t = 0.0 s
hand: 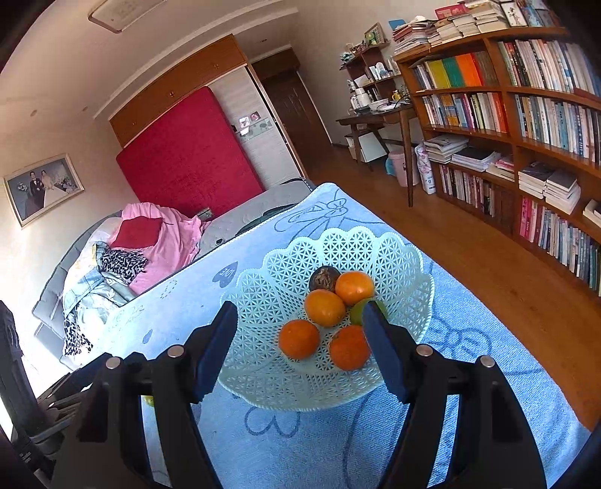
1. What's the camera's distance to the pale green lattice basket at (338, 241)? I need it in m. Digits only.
0.280
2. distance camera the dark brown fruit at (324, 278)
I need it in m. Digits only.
0.253
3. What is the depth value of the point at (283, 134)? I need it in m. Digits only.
3.116
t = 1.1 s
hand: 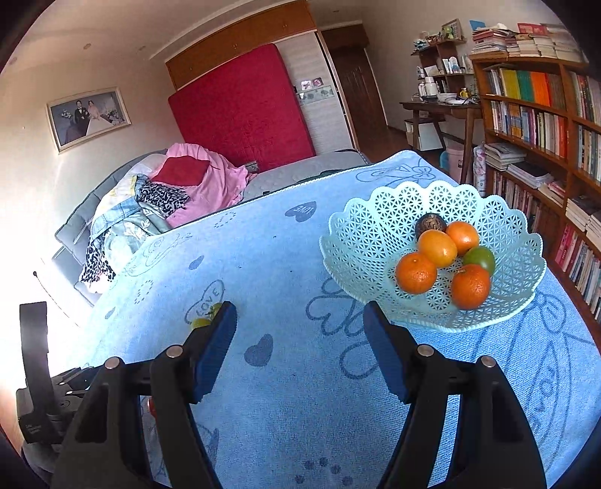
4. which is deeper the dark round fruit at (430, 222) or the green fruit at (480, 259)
dark round fruit
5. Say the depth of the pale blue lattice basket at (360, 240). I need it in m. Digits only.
0.249
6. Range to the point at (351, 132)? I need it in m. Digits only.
3.036
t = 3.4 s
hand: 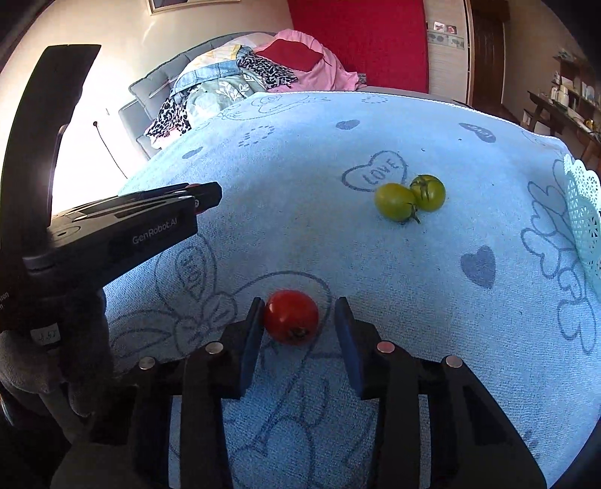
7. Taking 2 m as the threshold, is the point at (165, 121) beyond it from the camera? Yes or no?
No
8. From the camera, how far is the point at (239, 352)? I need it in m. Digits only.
0.075
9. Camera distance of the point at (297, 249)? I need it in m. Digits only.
0.160
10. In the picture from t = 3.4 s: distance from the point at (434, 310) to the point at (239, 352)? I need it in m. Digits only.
0.107
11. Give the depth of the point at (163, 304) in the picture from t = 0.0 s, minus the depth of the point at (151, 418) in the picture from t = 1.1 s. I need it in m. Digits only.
0.297
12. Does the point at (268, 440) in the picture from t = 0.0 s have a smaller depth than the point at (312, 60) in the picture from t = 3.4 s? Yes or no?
Yes
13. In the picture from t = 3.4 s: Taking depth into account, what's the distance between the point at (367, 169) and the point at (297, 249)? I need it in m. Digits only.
0.113
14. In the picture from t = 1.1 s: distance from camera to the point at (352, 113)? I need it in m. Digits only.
4.496
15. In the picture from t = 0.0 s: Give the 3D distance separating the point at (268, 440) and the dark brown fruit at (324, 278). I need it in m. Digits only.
0.179
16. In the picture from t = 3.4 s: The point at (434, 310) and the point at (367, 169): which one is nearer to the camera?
point at (434, 310)
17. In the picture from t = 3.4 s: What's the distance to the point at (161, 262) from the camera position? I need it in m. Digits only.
0.173
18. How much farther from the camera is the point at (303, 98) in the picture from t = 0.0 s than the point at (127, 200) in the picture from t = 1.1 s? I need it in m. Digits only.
3.538
